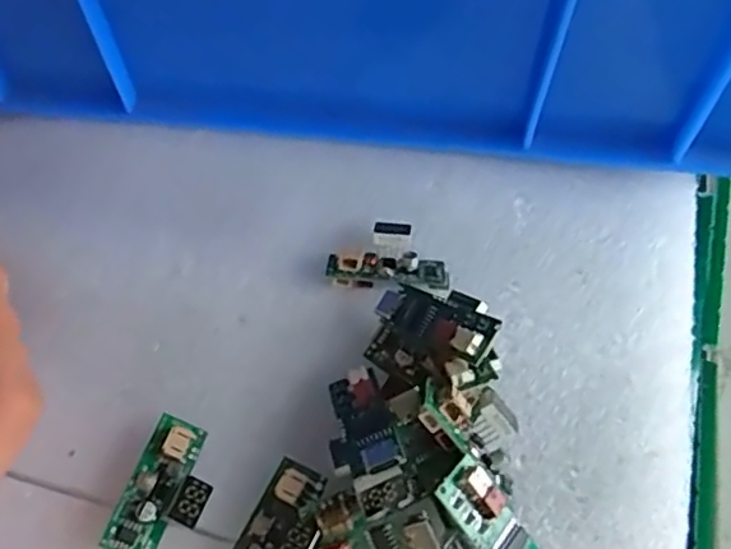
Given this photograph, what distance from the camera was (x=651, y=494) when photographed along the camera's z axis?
0.20 m

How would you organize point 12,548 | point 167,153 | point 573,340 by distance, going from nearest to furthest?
1. point 12,548
2. point 573,340
3. point 167,153

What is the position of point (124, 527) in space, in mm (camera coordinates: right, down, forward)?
(-64, 67, 185)

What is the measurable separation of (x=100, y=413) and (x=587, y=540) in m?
0.14

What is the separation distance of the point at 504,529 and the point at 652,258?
0.350ft

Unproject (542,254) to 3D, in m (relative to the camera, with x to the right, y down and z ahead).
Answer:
(0.058, -0.007, 0.235)

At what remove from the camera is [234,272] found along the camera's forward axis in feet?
0.76

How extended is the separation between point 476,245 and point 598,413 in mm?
65

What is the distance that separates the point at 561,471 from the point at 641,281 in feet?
0.23

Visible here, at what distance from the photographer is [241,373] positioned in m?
0.21

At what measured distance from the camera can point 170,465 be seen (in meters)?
0.19

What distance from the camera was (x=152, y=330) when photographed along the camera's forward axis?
0.22 metres

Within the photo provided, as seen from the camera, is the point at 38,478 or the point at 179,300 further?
the point at 179,300

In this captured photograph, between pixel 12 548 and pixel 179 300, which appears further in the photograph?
pixel 179 300

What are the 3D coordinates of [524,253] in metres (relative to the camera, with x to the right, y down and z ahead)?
(0.052, -0.007, 0.236)

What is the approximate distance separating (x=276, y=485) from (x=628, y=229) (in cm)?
14.3

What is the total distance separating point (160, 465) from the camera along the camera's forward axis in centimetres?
19.4

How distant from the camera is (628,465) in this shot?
0.20 meters

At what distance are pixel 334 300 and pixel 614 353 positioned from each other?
0.284 ft

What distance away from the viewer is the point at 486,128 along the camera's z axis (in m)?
0.25

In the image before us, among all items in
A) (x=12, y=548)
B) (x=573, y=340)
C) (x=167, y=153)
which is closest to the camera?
(x=12, y=548)

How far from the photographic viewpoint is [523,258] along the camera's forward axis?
0.23 m
